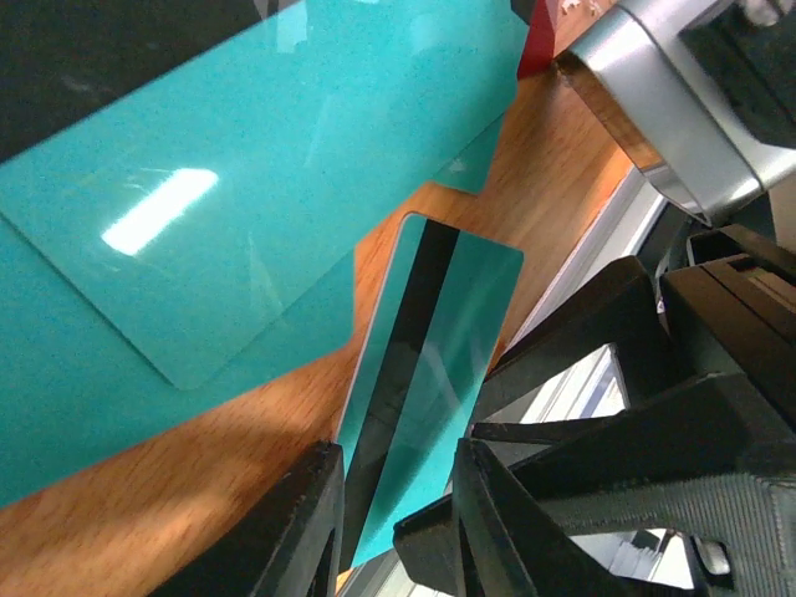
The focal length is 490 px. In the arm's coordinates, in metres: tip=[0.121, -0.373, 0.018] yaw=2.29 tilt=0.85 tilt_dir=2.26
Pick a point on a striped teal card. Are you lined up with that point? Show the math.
Striped teal card: at (429, 361)
Where the gripper would land, going straight down: (360, 441)
Offset right in the image ≈ 0.021 m
Offset up in the image ≈ 0.009 m
Image right, in the arm's axes = (cos(yaw), sin(yaw)) = (cos(2.29), sin(2.29)) = (-0.659, 0.752)
Image up, in the arm's axes = (-sin(yaw), cos(yaw)) = (-0.752, -0.659)
Move = offset right · image right + offset up · image up = 0.021 · (-0.659, 0.752) + 0.009 · (-0.752, -0.659) = (-0.021, 0.010) m
Target = tip + move = (0.121, -0.373) + (-0.021, 0.010) = (0.100, -0.363) m
Distance to move = √((-0.021)² + 0.010²) = 0.023 m
Lined up (within 0.02 m)? 0.023 ≥ 0.02, so no
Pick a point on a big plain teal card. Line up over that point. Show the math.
Big plain teal card: at (275, 162)
Where the gripper would land, going straight down: (360, 441)
Offset right in the image ≈ -0.014 m
Offset up in the image ≈ 0.060 m
Image right, in the arm's axes = (cos(yaw), sin(yaw)) = (cos(2.29), sin(2.29)) = (-0.659, 0.752)
Image up, in the arm's axes = (-sin(yaw), cos(yaw)) = (-0.752, -0.659)
Move = offset right · image right + offset up · image up = -0.014 · (-0.659, 0.752) + 0.060 · (-0.752, -0.659) = (-0.036, -0.050) m
Target = tip + move = (0.121, -0.373) + (-0.036, -0.050) = (0.085, -0.423) m
Distance to move = √((-0.036)² + (-0.050)²) = 0.062 m
Lined up already (within 0.02 m)? 0.062 ≥ 0.02, so no
